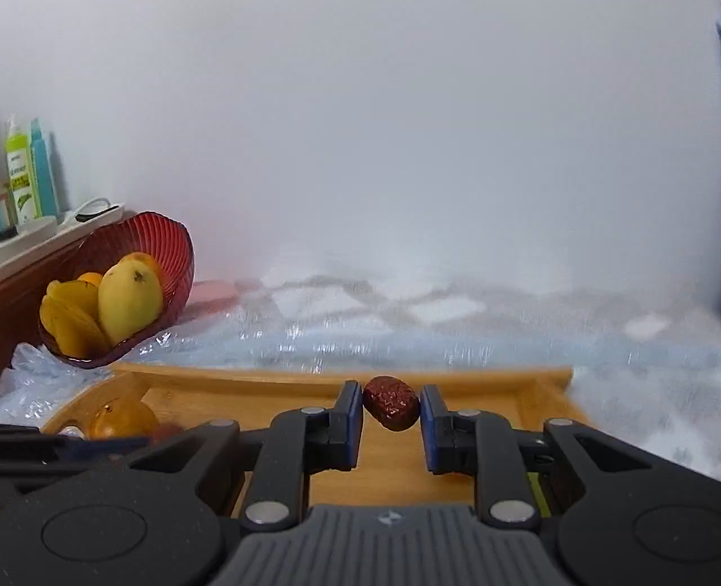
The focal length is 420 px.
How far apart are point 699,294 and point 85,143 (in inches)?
40.74

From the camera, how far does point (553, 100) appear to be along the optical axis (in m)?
0.425

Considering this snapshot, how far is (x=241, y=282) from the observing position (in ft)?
1.986

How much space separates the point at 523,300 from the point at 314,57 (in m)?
0.403

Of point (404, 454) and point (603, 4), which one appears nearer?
point (404, 454)

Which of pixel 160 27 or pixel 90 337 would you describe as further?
pixel 160 27

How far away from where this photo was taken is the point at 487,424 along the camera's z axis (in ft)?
0.303

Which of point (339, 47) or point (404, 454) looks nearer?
point (404, 454)

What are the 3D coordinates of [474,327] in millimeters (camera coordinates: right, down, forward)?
(113, 34, 407)

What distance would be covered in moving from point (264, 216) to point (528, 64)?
407 mm

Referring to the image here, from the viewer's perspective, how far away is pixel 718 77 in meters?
0.336

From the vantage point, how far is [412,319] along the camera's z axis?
1.449ft

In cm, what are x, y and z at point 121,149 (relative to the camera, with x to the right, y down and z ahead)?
(-40.2, -23.6, 59.1)

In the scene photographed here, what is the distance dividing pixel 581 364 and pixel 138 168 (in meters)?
0.673

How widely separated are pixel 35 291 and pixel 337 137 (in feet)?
1.463

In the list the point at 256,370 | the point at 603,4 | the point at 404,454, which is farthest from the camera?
the point at 603,4

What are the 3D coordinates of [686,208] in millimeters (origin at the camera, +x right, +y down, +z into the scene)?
(430, -114, 425)

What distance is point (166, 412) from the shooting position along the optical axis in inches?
11.50

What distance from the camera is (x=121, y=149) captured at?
0.591 metres

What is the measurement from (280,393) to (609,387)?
25.6 centimetres

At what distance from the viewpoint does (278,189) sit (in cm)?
56.0

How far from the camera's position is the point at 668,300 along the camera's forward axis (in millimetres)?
453

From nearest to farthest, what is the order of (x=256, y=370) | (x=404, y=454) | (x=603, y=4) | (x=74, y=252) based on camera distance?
(x=404, y=454), (x=256, y=370), (x=603, y=4), (x=74, y=252)
